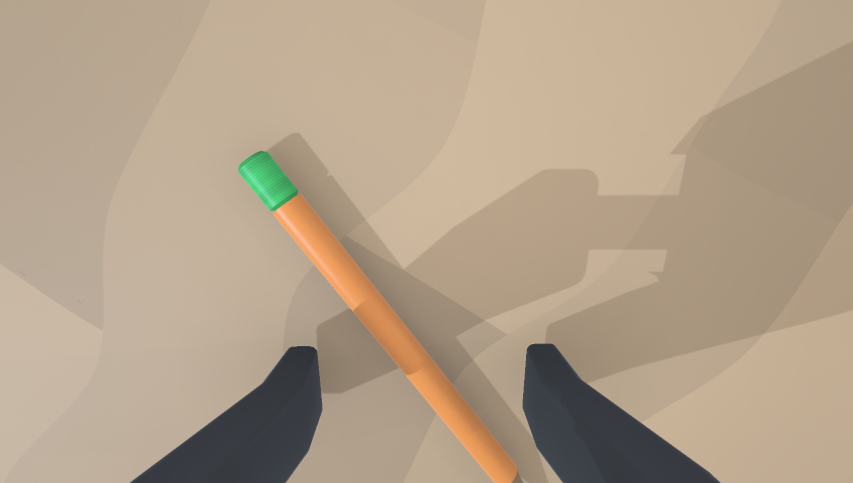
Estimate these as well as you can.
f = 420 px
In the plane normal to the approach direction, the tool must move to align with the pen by 13 mm left and 22 mm up.
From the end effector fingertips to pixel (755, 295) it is 100 mm.
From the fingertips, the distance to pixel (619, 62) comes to 99 mm.
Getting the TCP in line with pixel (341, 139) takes 21 mm left and 67 mm up.
